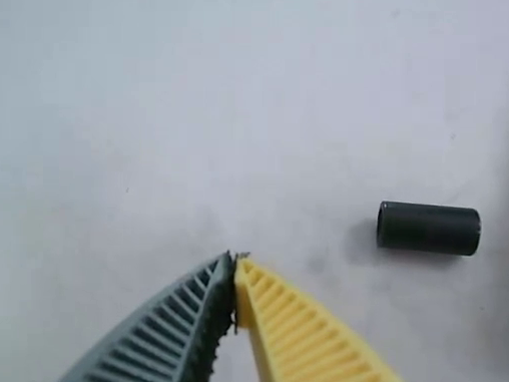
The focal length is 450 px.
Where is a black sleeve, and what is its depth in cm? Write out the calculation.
Location: (427, 229)
Endpoints: (426, 252), (430, 205)
Size in pixels = sqrt((430 - 426)^2 + (252 - 205)^2) = 47 px
Real size ≈ 1.7 cm
Distance = focal length * real size / size in pixels = 450 * 1.7 / 47 = 16.3 cm
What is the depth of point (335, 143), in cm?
20.5
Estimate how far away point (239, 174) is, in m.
0.202
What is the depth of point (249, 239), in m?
0.185
